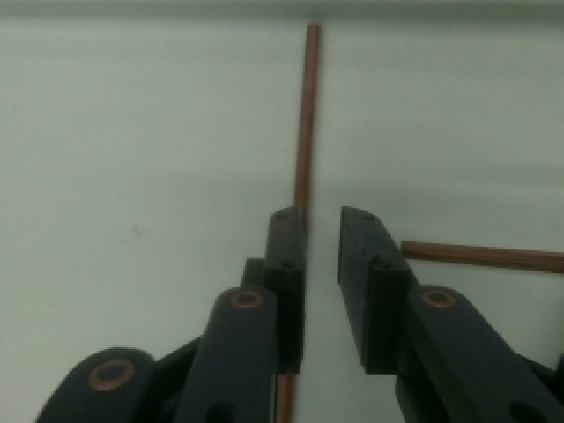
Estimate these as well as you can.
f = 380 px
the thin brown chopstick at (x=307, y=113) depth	5.4 inches.
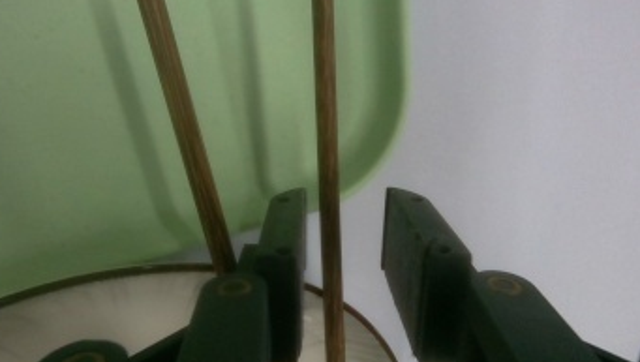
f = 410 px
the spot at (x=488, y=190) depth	6.7 inches.
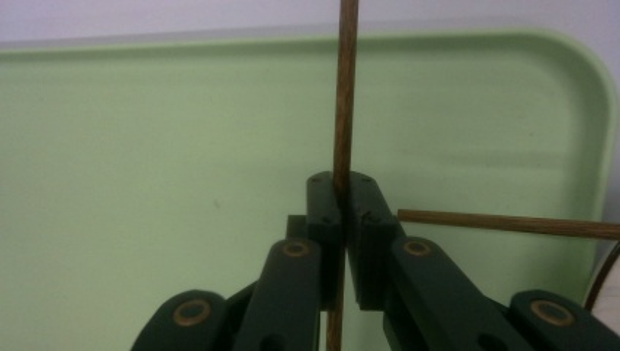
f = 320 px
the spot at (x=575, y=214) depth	5.1 inches.
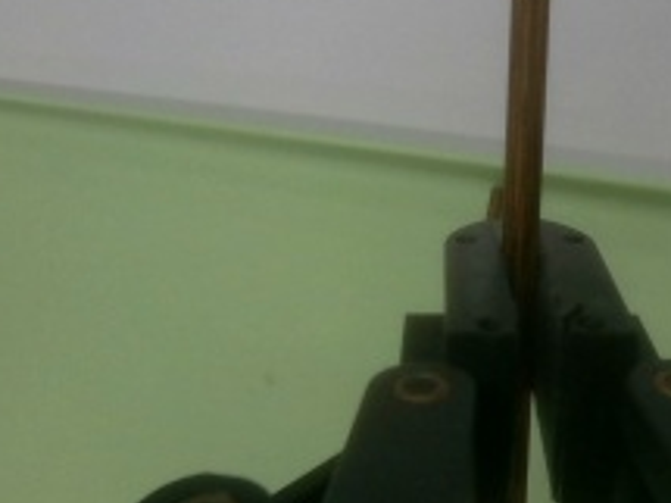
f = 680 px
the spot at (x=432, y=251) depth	8.6 inches.
